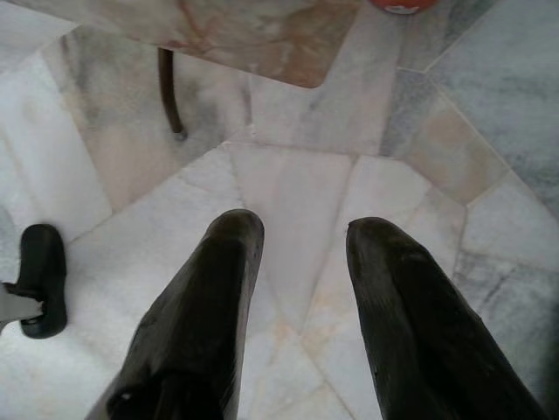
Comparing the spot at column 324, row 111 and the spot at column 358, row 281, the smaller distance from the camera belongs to the spot at column 358, row 281.
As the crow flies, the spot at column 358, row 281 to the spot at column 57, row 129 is 68.8 cm.
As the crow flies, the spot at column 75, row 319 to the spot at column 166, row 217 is 24.3 cm.
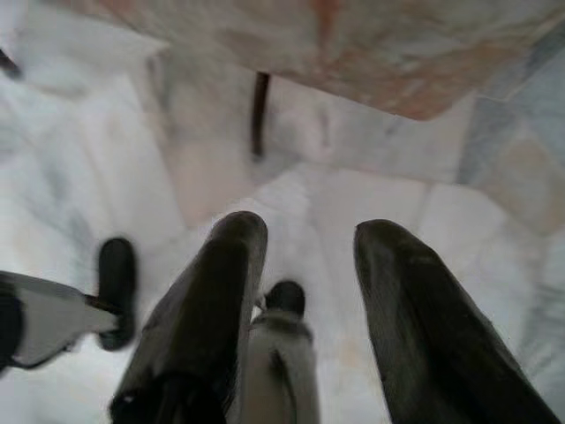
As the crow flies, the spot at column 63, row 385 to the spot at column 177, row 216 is 36.5 cm.
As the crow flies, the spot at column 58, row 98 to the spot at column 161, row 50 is 20.6 cm.
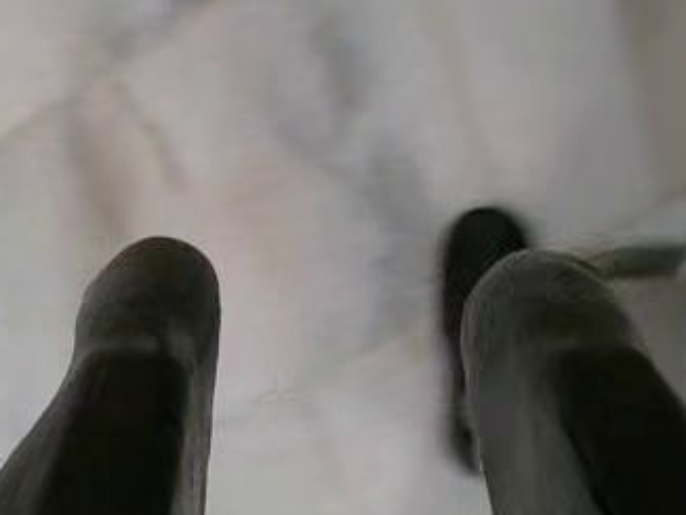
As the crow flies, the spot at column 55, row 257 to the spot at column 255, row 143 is 17.5 cm.
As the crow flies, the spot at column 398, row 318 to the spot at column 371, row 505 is 14.5 cm.
